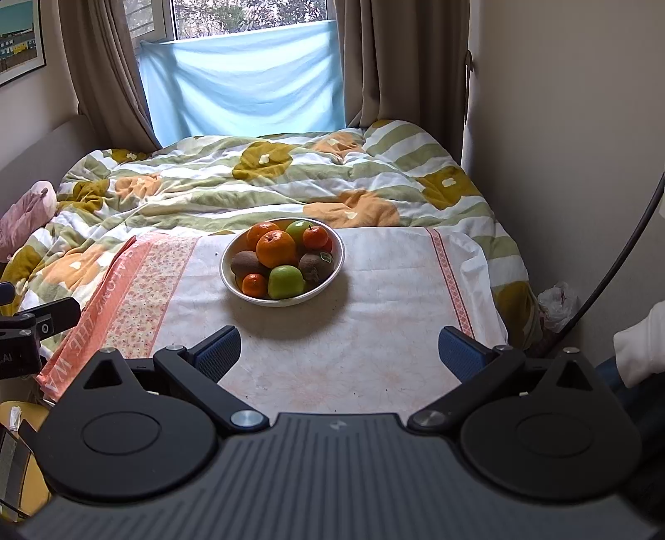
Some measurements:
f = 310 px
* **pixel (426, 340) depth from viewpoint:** 15.6 inches
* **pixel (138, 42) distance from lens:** 46.5 inches
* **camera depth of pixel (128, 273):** 20.2 inches
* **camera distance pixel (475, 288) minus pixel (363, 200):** -20.6 inches
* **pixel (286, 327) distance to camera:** 16.7 inches
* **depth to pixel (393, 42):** 43.3 inches
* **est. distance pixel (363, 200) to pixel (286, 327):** 24.8 inches
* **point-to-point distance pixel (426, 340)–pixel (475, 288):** 4.9 inches
